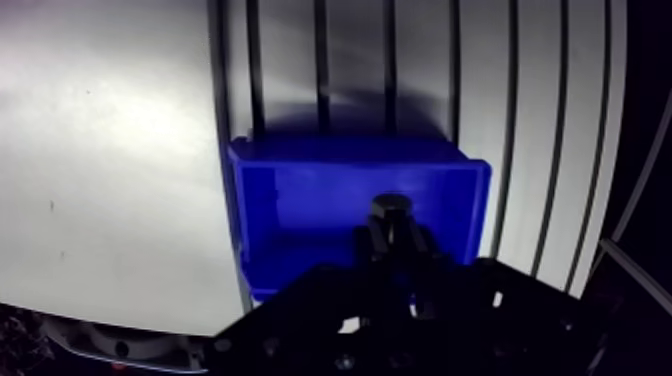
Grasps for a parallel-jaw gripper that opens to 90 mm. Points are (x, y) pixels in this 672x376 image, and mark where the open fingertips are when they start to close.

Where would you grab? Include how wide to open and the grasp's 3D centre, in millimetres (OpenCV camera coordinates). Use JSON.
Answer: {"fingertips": [[357, 178], [380, 132]], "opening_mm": 35, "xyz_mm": [31, -24, 252]}

